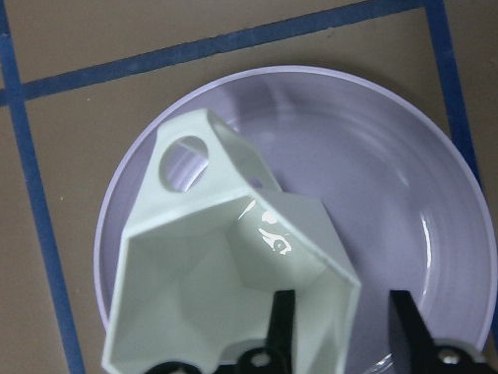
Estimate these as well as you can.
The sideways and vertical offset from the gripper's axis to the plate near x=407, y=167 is 0.04 meters right and 0.04 meters up.
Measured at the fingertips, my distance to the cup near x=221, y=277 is 0.08 meters.
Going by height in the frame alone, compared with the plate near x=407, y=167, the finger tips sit lower.
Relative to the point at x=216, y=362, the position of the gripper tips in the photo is higher.
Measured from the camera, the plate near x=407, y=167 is 0.23 meters away.
